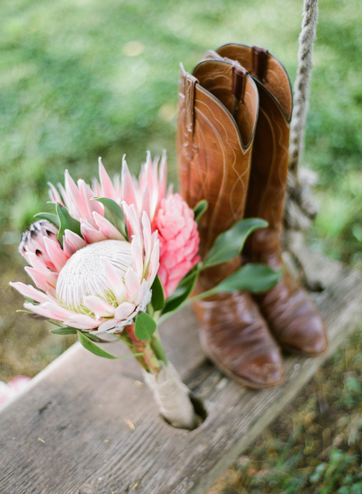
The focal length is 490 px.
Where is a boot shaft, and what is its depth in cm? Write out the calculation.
Location: (266, 148)
Endpoints: (263, 49), (272, 264)
Size in the image = sqrt((272 - 263)**2 + (264 - 49)**2) = 215 px
Physical size ~ 26.7 cm
Distance from the camera = focal length * physical size / size in the image = 490 * 26.7 / 215 = 60.9 cm
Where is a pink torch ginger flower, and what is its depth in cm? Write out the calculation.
Location: (175, 240)
Endpoints: (167, 296), (177, 193)
Size in the image = sqrt((177 - 167)**2 + (296 - 193)**2) = 103 px
Physical size ~ 10.2 cm
Distance from the camera = focal length * physical size / size in the image = 490 * 10.2 / 103 = 48.5 cm
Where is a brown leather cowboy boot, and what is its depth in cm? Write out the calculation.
Location: (225, 198)
Endpoints: (206, 60), (245, 383)
Size in the image = sqrt((245 - 206)**2 + (383 - 60)**2) = 325 px
Physical size ~ 39.7 cm
Distance from the camera = focal length * physical size / size in the image = 490 * 39.7 / 325 = 59.9 cm
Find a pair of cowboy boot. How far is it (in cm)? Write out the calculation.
Location: (238, 191)
Endpoints: (225, 46), (264, 386)
Size in the image = sqrt((264 - 225)**2 + (386 - 46)**2) = 342 px
Physical size ~ 43.1 cm
Distance from the camera = focal length * physical size / size in the image = 490 * 43.1 / 342 = 61.8 cm
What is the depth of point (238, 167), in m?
0.558
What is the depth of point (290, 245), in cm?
77.5
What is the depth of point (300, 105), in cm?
62.2
